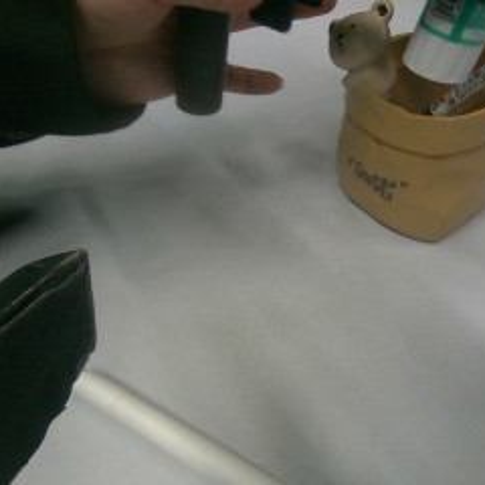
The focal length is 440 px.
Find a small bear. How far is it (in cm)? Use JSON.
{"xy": [358, 33], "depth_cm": 18.4}
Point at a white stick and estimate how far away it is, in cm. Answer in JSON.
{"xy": [186, 441], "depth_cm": 17.1}
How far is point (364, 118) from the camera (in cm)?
20.1
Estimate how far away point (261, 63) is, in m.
0.39
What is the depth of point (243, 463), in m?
0.17
